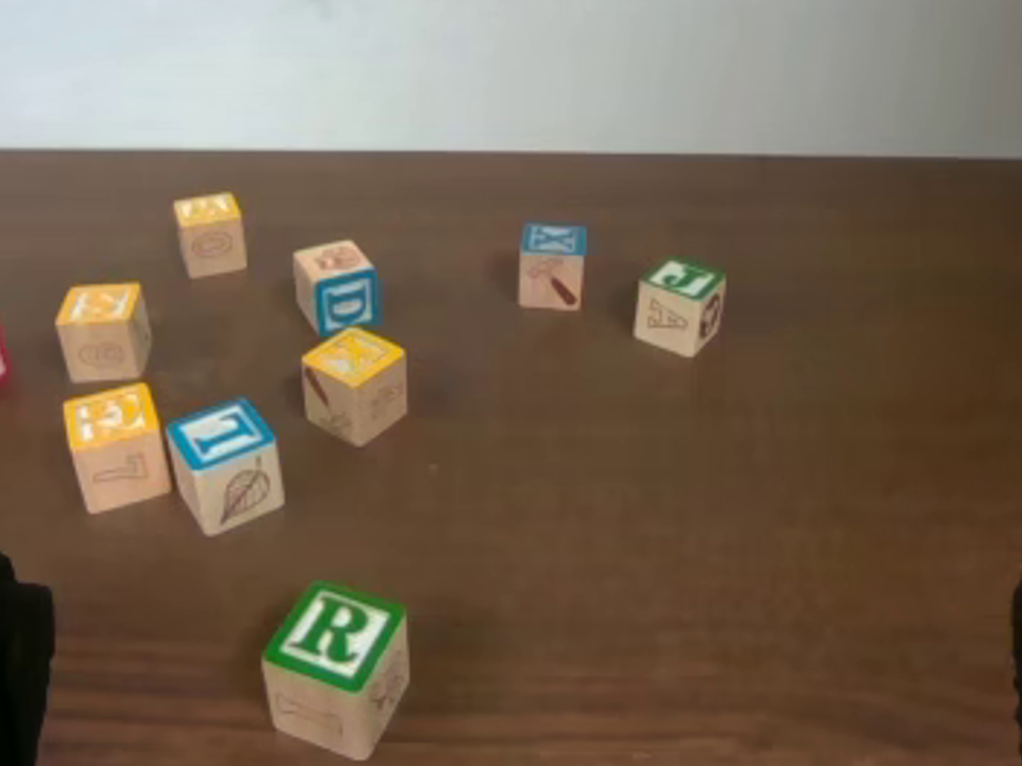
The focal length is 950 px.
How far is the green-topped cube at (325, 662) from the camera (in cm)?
26.8
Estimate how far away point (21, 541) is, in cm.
32.6
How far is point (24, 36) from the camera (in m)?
0.59
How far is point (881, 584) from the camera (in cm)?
31.4
